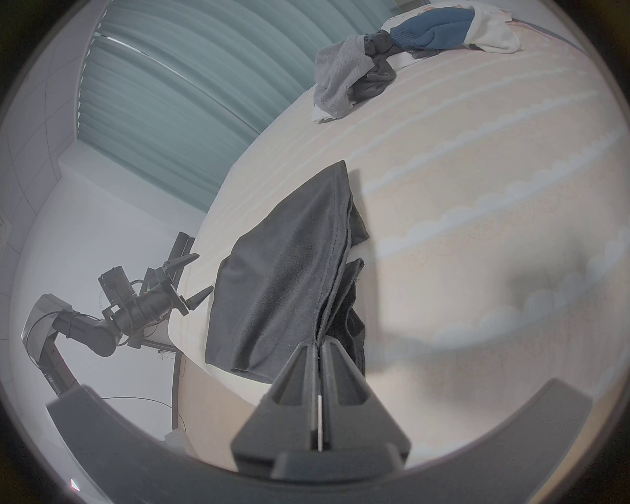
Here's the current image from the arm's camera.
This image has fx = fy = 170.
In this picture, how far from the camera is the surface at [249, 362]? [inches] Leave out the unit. 6.5
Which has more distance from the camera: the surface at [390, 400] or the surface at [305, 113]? surface at [305, 113]
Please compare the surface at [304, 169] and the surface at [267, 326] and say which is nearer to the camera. surface at [267, 326]
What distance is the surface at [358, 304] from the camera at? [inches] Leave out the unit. 5.0
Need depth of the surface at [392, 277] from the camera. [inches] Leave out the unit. 4.7
